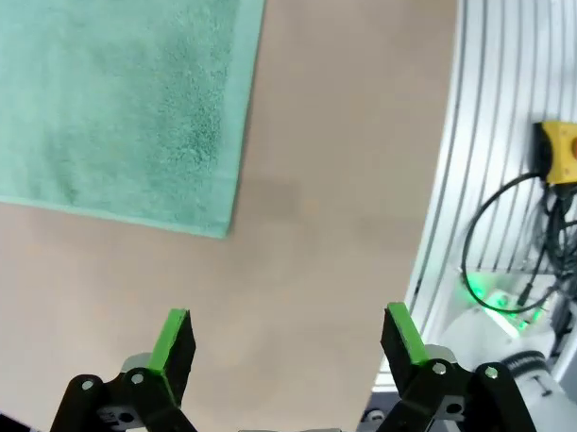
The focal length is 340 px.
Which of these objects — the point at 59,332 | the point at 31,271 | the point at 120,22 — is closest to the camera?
the point at 120,22

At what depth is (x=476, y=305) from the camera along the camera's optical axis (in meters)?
0.43

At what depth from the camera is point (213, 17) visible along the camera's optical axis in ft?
0.71

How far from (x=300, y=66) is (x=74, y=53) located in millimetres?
185

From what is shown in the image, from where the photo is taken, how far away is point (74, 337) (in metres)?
0.30

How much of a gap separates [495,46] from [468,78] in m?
0.07

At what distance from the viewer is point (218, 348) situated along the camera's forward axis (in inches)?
11.76

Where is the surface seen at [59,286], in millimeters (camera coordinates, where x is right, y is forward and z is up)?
(-225, 279, -68)

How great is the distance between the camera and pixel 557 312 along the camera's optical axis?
0.45 metres

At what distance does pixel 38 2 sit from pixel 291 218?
30.1 centimetres

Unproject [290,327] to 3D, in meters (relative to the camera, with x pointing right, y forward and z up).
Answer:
(0.002, 0.292, -0.099)

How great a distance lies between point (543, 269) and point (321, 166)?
0.41 meters

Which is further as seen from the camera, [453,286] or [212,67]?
[453,286]

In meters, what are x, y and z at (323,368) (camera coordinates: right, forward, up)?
(0.034, 0.307, -0.147)

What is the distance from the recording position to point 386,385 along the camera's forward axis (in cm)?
49.5

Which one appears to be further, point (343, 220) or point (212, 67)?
point (343, 220)

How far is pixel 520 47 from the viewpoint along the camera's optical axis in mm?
338

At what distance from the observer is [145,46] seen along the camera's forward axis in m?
0.22

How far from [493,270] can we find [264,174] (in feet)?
1.24

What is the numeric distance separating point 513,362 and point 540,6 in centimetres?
48.1

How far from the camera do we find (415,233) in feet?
0.87

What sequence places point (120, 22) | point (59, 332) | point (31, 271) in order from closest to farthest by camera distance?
point (120, 22), point (31, 271), point (59, 332)

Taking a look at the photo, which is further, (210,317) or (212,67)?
(210,317)
